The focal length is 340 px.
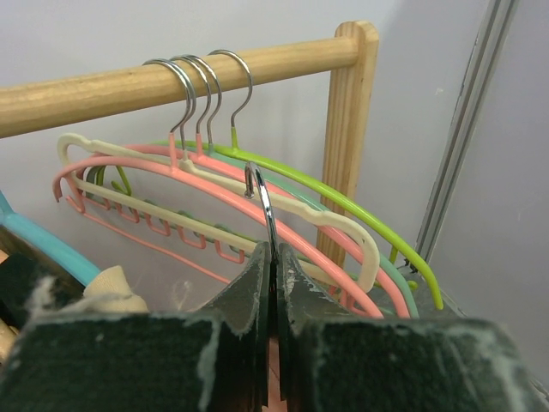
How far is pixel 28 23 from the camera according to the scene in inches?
12.67

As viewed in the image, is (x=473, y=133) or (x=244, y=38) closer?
(x=244, y=38)

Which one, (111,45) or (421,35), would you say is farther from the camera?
(421,35)

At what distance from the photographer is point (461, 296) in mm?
772

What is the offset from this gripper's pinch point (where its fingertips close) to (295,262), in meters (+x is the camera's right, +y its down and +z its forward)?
(0.008, 0.000, -0.034)

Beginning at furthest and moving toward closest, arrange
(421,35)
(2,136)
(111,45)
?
(421,35) > (111,45) > (2,136)

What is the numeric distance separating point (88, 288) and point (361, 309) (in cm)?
19.5

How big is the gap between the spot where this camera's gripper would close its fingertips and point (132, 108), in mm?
151

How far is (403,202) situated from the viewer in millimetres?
734

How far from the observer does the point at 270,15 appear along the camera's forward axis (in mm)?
410

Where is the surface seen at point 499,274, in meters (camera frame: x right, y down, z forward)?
(0.443, 0.138, 0.667)

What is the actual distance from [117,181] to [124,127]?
6.7cm

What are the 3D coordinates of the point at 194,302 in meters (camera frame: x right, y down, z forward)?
(-0.158, 0.179, 0.616)

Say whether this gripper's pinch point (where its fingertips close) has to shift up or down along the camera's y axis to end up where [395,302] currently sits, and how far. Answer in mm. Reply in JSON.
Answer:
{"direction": "down", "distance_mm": 60}

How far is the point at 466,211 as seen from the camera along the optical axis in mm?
708

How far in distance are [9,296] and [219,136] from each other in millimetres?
326

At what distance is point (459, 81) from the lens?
0.609 m

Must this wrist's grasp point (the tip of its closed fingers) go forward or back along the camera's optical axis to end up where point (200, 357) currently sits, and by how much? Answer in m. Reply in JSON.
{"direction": "back", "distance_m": 0.118}

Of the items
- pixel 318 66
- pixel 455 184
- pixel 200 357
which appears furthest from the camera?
pixel 455 184

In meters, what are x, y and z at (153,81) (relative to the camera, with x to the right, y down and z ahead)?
(-0.085, -0.083, 0.225)

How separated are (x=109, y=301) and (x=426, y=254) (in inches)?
31.64

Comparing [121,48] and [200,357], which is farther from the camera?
[121,48]

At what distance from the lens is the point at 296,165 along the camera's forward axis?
54.0 cm

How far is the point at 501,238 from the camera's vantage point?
647mm

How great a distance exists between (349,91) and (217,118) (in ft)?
0.616

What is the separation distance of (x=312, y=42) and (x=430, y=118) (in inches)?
16.64

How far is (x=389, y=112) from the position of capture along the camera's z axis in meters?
0.579
